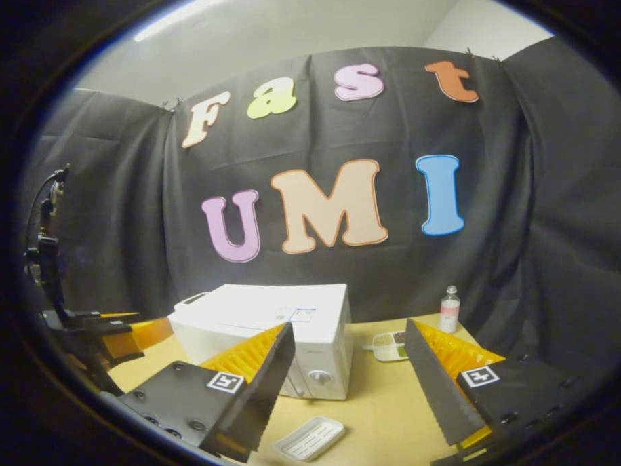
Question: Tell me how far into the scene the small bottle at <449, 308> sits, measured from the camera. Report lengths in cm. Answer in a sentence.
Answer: In camera coordinates, the small bottle at <449, 308> has a depth of 52.1 cm.

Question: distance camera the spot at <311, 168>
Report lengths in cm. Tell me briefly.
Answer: The depth at the spot at <311, 168> is 71.4 cm.

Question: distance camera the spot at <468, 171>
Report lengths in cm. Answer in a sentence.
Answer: Along the camera's viewing axis, the spot at <468, 171> is 59.7 cm out.

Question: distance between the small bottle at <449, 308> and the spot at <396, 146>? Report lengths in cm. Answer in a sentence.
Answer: From the small bottle at <449, 308> to the spot at <396, 146> it is 62.7 cm.

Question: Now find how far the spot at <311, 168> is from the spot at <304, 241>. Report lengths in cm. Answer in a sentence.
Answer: The estimated distance from the spot at <311, 168> to the spot at <304, 241> is 28.2 cm.

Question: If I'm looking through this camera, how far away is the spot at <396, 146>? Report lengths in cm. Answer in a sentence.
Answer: The camera sees the spot at <396, 146> at a depth of 64.6 cm.

